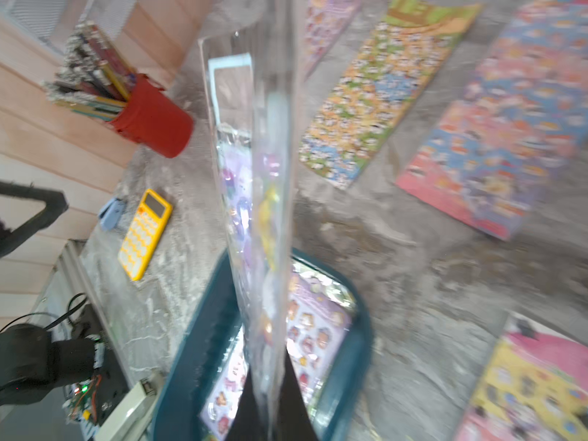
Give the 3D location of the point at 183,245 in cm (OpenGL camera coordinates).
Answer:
(-18.2, -3.8, -38.8)

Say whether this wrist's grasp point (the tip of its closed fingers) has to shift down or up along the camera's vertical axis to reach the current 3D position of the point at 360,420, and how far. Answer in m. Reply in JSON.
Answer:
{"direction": "down", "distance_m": 0.117}

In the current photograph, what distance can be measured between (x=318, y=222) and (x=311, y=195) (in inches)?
1.39

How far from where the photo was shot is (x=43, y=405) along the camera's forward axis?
44.6cm

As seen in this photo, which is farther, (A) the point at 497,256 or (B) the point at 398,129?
(B) the point at 398,129

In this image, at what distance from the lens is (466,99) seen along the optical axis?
0.256m

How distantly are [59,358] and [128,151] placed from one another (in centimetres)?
45.1

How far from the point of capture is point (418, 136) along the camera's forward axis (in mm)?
268

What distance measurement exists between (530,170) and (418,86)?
129 millimetres

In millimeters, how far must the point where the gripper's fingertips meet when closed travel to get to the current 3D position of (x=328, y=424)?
188

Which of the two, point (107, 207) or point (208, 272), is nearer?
point (208, 272)

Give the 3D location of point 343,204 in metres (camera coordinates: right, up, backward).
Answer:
(0.054, 0.017, -0.287)

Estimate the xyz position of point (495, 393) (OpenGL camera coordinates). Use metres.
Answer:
(0.148, -0.119, -0.198)

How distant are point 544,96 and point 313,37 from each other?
282 millimetres

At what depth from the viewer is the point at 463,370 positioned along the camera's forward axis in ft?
0.685

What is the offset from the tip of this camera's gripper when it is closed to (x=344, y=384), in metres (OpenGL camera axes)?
(0.053, -0.091, -0.138)

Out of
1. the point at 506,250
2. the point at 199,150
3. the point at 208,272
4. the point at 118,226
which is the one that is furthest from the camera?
the point at 118,226

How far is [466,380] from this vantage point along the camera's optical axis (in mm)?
206

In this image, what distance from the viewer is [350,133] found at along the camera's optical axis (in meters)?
0.303

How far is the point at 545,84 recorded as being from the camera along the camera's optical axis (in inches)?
9.08

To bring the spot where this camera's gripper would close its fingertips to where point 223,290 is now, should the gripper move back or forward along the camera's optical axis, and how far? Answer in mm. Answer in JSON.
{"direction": "forward", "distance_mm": 165}

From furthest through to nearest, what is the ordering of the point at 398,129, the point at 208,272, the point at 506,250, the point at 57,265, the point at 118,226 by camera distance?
the point at 57,265 > the point at 118,226 > the point at 208,272 > the point at 398,129 > the point at 506,250

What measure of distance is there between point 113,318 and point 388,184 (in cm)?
49.6

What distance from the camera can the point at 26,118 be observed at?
1.428ft

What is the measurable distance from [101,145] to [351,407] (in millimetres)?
685

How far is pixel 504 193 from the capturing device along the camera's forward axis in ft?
0.737

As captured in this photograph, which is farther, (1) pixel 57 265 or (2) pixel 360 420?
(1) pixel 57 265
